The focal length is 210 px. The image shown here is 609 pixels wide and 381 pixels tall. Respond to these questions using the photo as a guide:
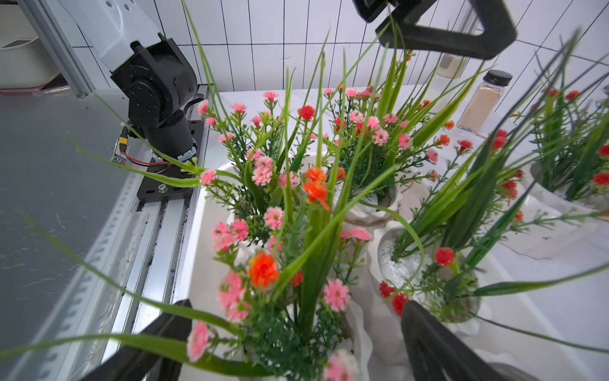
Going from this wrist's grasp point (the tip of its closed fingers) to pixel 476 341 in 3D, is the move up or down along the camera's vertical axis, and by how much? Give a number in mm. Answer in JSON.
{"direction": "down", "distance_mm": 83}

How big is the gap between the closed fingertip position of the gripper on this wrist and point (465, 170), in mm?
135

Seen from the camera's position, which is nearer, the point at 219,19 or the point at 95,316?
the point at 95,316

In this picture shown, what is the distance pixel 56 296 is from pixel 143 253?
7.6cm

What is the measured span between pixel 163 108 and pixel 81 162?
0.660ft

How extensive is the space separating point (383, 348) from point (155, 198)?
31.7cm

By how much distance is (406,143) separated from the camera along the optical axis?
0.158m

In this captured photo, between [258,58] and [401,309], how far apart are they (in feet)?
2.091

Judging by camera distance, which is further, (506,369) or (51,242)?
(51,242)

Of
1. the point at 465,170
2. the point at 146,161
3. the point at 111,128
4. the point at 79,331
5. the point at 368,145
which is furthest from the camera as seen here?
the point at 111,128

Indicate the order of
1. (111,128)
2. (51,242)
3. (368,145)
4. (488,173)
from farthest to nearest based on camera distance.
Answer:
(111,128) > (51,242) > (368,145) > (488,173)

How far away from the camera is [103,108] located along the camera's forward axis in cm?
47.0

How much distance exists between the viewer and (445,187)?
0.145 metres

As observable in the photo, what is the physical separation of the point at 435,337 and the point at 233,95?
2.011 ft

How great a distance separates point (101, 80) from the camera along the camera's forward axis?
528 mm

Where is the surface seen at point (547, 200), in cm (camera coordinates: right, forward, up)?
(27.4, 23.2, -1.0)

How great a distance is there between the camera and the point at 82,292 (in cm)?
21.4

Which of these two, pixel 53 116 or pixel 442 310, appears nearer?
pixel 442 310

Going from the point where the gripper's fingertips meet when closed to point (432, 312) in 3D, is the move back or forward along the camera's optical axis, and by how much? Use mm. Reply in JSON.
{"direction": "forward", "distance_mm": 36}

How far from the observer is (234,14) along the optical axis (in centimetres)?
51.9

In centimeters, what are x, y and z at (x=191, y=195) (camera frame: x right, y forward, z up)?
(-15.7, 31.8, -0.8)

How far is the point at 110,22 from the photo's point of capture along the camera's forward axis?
0.230 m

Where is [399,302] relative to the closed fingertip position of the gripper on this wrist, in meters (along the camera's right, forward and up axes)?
(0.057, 0.022, -0.007)

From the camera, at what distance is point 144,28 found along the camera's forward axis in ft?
0.831

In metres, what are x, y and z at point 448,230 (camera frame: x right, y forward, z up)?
(0.102, 0.143, -0.025)

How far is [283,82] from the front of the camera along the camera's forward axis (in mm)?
636

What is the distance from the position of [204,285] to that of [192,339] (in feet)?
0.376
